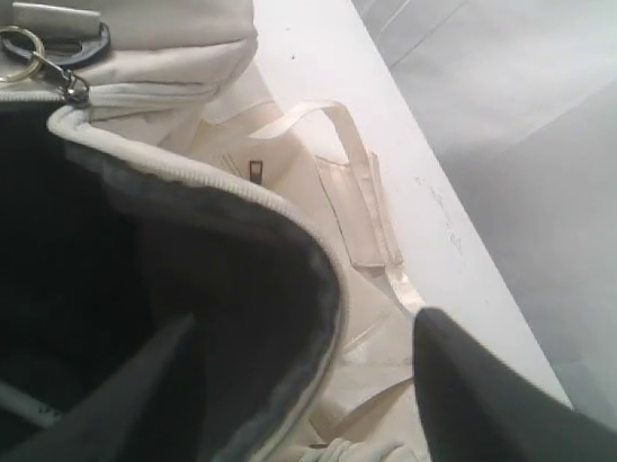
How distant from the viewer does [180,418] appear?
0.10 meters

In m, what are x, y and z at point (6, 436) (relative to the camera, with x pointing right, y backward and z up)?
(-0.169, -0.315, -0.115)

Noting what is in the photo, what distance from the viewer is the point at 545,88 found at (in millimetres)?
545

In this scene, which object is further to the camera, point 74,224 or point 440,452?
point 74,224

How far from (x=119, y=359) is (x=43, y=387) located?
4.6cm

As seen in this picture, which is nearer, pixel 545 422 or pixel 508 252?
pixel 545 422

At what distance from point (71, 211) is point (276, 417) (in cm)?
19.8

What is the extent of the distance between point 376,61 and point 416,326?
0.53 metres

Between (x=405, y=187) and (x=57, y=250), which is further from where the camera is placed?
(x=405, y=187)

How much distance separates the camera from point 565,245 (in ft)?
1.92

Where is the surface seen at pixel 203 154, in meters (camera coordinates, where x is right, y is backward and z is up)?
(-0.076, -0.399, 0.056)

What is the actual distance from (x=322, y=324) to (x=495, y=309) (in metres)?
0.41

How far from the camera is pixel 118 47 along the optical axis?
0.27m

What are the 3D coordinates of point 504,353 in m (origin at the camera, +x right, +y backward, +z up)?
(0.189, -0.548, -0.118)

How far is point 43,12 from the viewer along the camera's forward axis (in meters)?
0.24

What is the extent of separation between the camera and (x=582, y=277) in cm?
58.4

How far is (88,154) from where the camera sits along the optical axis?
19.9 centimetres

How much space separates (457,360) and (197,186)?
0.11 meters

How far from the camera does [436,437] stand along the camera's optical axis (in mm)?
107

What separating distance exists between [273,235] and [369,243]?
12.05 inches

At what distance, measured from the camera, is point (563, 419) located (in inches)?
3.03

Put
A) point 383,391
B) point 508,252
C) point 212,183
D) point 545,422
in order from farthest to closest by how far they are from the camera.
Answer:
point 508,252
point 383,391
point 212,183
point 545,422

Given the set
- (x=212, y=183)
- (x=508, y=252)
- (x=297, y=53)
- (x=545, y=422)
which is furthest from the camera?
(x=508, y=252)
